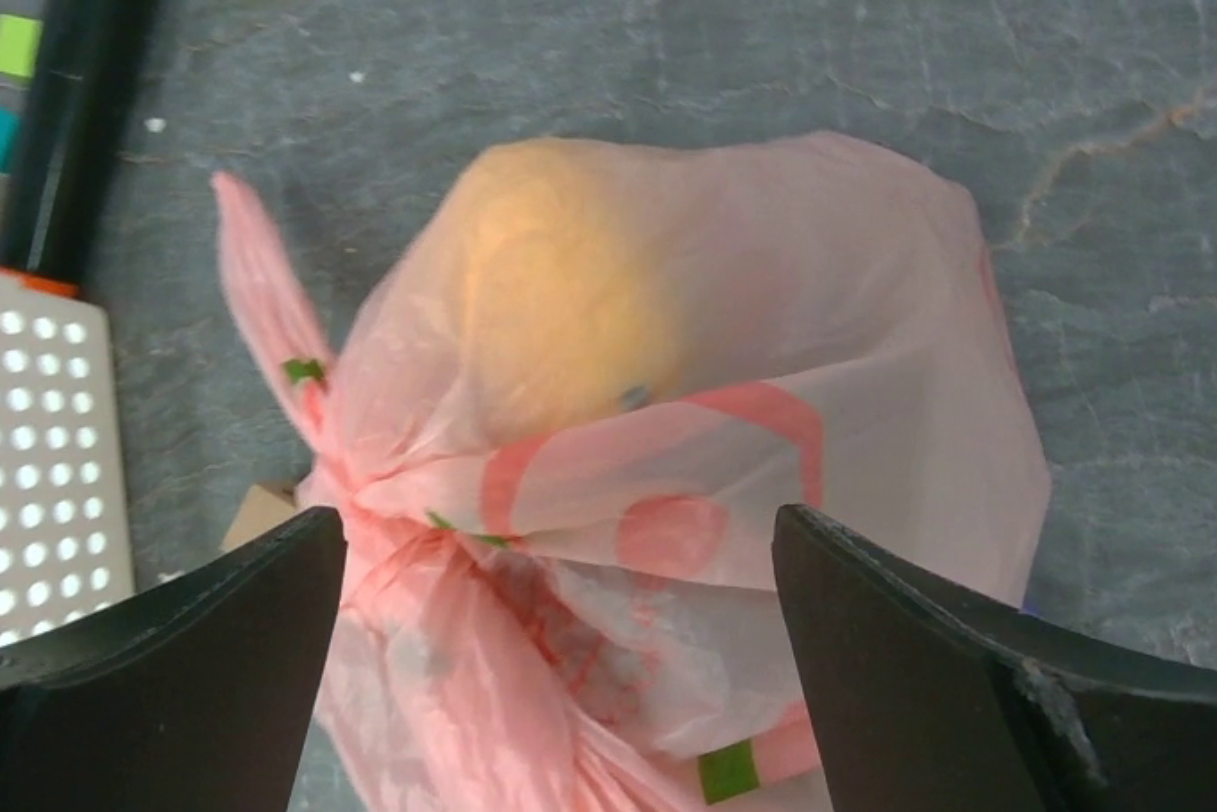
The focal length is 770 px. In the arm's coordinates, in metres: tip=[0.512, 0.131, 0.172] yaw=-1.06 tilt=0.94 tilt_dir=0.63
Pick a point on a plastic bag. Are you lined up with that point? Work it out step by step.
Plastic bag: pixel (681, 340)
Spot straight below the gripper: (581, 512)
Error right in the image: about 0.023 m
Error up in the image: about 0.040 m
Image right, in the arm's axes = (cos(yaw), sin(yaw)) = (cos(-1.06), sin(-1.06)) = (0.489, -0.872)
Image up, in the arm's axes = (-sin(yaw), cos(yaw)) = (0.872, 0.489)
Move = error right * image right + error up * image up = 0.023 * (0.489, -0.872) + 0.040 * (0.872, 0.489) = (0.046, 0.000) m
Target = tip + move = (0.512, 0.131) + (0.046, 0.000) = (0.558, 0.131) m
Distance to move = sqrt(0.046^2 + 0.000^2) = 0.046 m
Lined up (within 0.02 m)? 0.046 >= 0.02, so no
